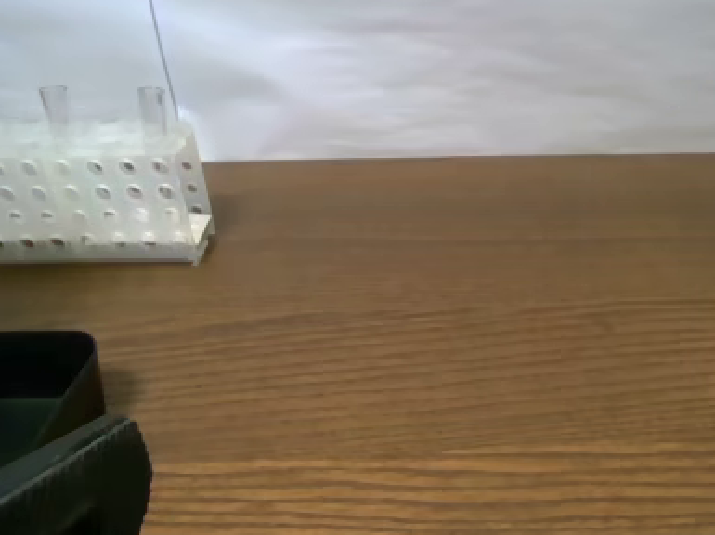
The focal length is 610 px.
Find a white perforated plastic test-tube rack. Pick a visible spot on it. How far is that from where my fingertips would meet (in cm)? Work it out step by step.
Where the fingertips would meet: at (441, 454), depth ~ 9.9 cm
White perforated plastic test-tube rack: at (64, 190), depth ~ 42.9 cm
Forward = object depth - fingertip depth = 42.9 - 9.9 = 33.0 cm
Right of the fingertips ~ -26.6 cm
Down from the fingertips ~ -8.5 cm
Distance = sqrt(forward**2 + right**2 + down**2) = sqrt(33.0**2 + (-26.6)**2 + (-8.5)**2) = 43.2 cm
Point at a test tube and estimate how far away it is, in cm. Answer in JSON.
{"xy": [56, 104], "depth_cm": 44.4}
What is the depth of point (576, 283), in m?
0.438
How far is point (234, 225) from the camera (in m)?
0.507
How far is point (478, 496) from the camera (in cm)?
28.8
